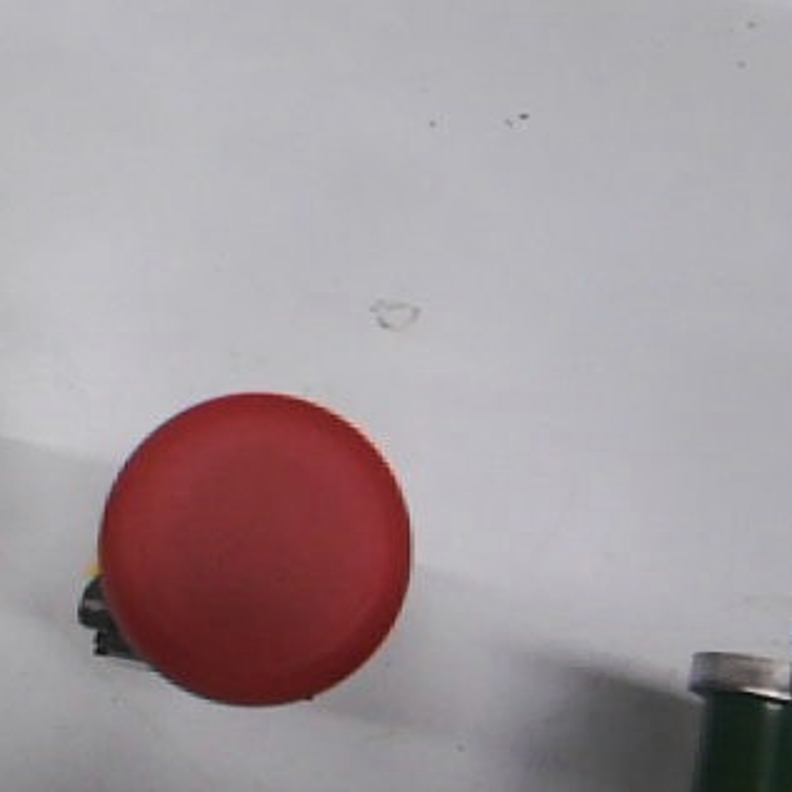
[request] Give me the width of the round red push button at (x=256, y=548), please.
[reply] 3.9 centimetres
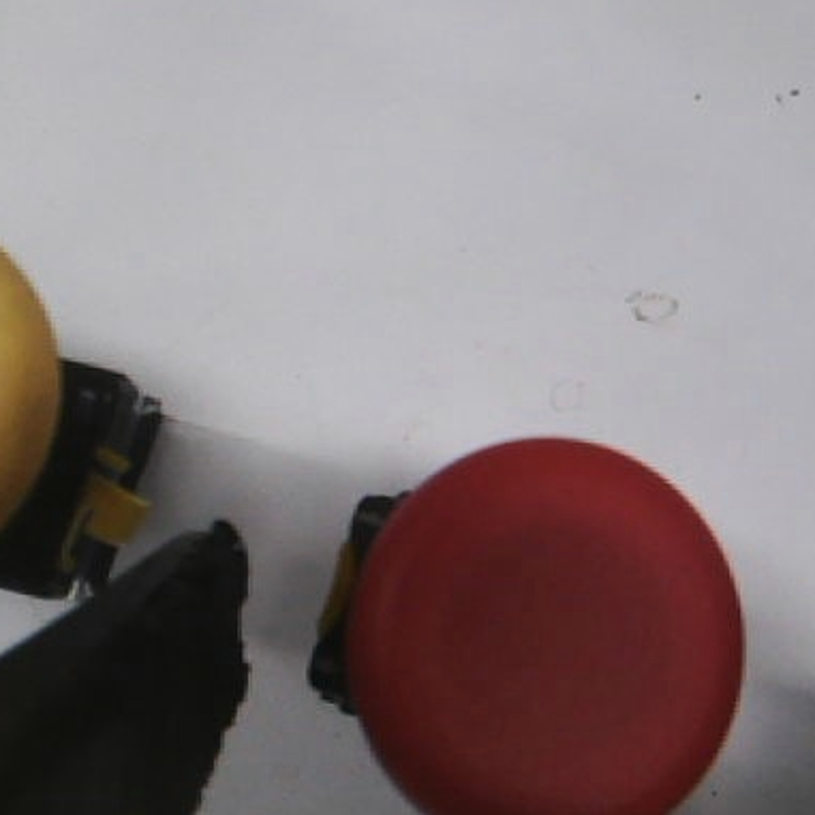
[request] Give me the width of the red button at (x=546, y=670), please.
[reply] 3.8 centimetres
